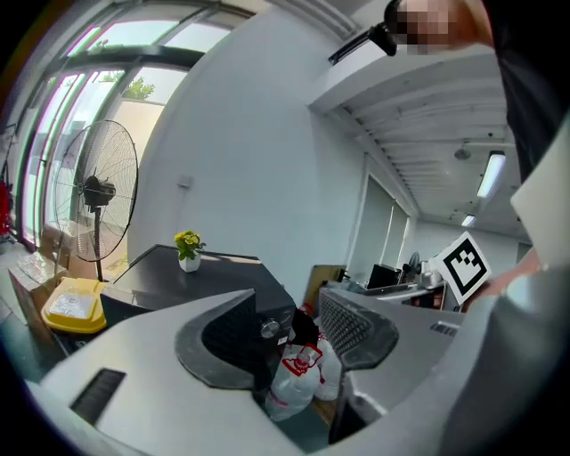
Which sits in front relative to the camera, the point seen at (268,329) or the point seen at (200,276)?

The point seen at (268,329), I think.

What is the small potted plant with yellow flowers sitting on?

A black tabletop

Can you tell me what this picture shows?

A wide-angle view past a gripper's two jaws shows a white-walled room with a potted plant on a dark table, a large fan by tall windows, white plastic bags, and part of a person at the upper right.

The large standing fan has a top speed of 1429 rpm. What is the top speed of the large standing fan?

1429 rpm

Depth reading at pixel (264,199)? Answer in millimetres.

Estimated at 1094mm.

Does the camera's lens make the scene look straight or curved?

Curved, like a fisheye view

